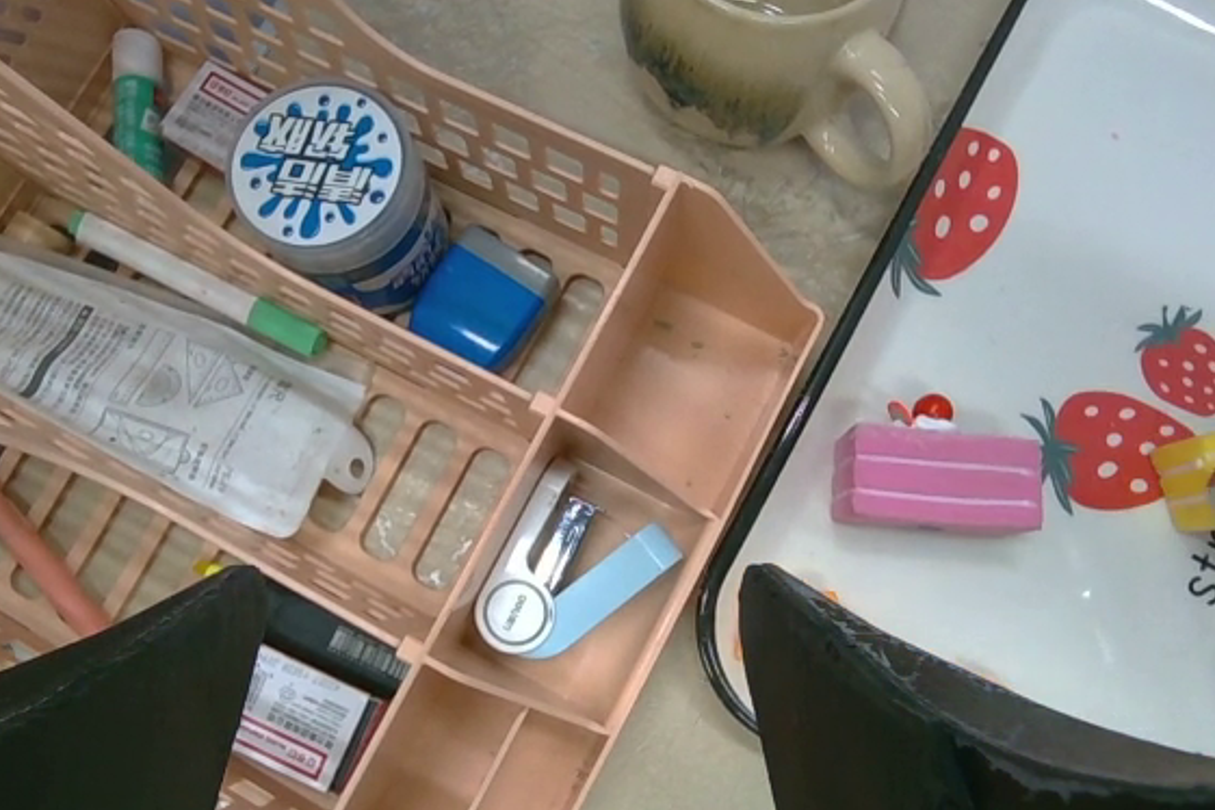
Does a 0.02 meters opening suffice to grasp the pink cake at x=897, y=477 across its width?
no
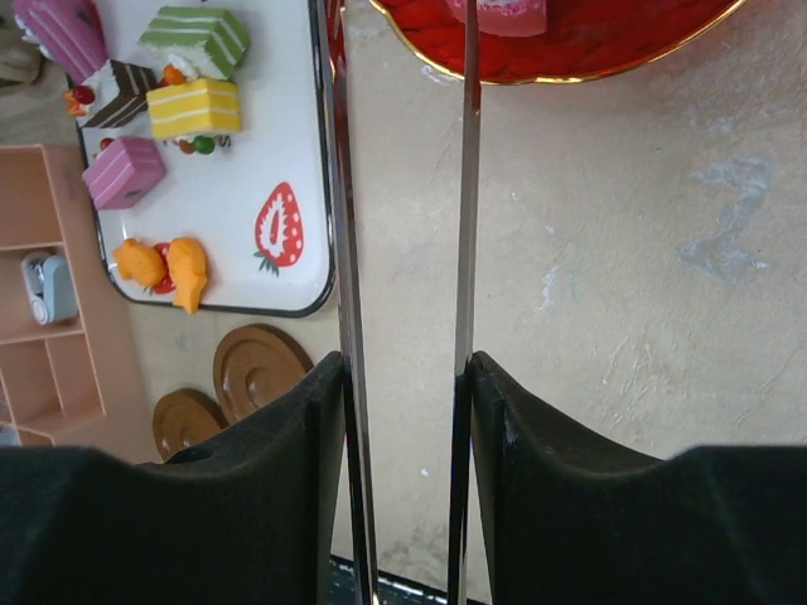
Does a 0.061 meters opening suffice to grasp the yellow cake at x=203, y=106 across its width?
yes
